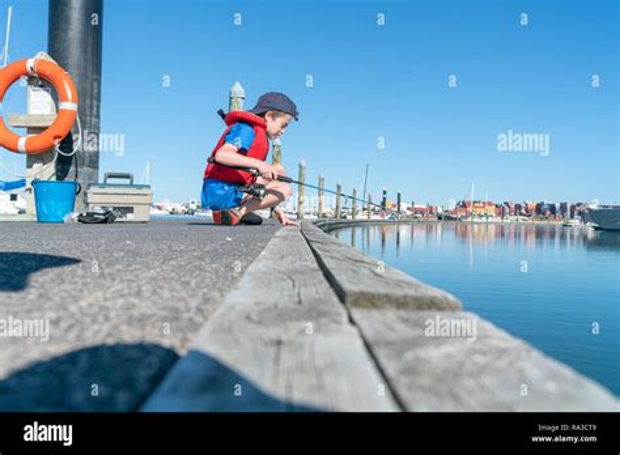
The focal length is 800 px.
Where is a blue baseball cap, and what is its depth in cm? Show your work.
Pixel: (275, 105)
Edges: (257, 102), (296, 106)
Apparent span = √((296 − 257)² + (106 − 102)²) = 39 px
Real span ≈ 21.7 cm
Distance = focal length × real span ÷ apparent span = 800 × 21.7 ÷ 39 = 445.1 cm
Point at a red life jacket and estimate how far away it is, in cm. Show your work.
Pixel: (251, 153)
Edges: (224, 181), (257, 115)
Apparent span = √((257 − 224)² + (181 − 115)²) = 74 px
Real span ≈ 41.5 cm
Distance = focal length × real span ÷ apparent span = 800 × 41.5 ÷ 74 = 448.6 cm
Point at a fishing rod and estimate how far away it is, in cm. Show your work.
Pixel: (285, 179)
Edges: (207, 160), (396, 211)
Apparent span = √((396 − 207)² + (211 − 160)²) = 196 px
Real span ≈ 112.0 cm
Distance = focal length × real span ÷ apparent span = 800 × 112.0 ÷ 196 = 457.1 cm
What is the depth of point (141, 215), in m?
6.192
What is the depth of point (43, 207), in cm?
566.9
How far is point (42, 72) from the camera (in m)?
5.912
